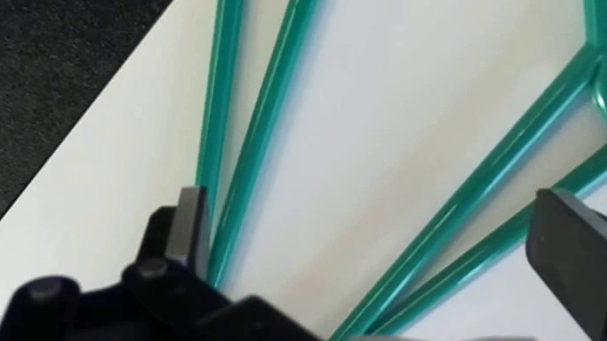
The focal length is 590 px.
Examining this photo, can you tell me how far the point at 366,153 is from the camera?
21.7 cm

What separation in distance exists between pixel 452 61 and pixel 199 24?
0.088 meters

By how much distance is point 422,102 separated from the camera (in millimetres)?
206

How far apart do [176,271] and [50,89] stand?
1054 mm

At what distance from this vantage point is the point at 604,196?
0.211 metres

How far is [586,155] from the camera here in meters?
0.206

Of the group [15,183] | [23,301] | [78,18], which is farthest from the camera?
[15,183]

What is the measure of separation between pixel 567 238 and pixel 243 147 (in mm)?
113

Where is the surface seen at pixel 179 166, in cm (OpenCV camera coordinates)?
(-4.9, -0.2, 23.1)

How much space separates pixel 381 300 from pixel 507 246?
5.2cm

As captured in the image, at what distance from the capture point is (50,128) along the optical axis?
108.8cm

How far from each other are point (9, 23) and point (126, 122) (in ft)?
3.104

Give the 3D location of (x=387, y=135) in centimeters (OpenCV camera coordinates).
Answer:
(2.9, -1.3, 21.3)

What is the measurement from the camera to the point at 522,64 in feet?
0.645

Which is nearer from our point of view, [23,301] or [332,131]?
[23,301]

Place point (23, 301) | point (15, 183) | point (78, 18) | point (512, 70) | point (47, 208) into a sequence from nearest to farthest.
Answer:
1. point (23, 301)
2. point (512, 70)
3. point (47, 208)
4. point (78, 18)
5. point (15, 183)

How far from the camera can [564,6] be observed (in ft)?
0.616

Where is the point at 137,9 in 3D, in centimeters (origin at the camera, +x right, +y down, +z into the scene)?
(-28.2, -27.5, 96.8)

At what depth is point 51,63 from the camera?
40.61 inches

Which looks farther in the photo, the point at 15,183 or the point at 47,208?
the point at 15,183

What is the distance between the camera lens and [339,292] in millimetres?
243

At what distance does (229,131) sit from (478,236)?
0.099 metres

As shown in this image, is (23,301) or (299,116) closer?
(23,301)
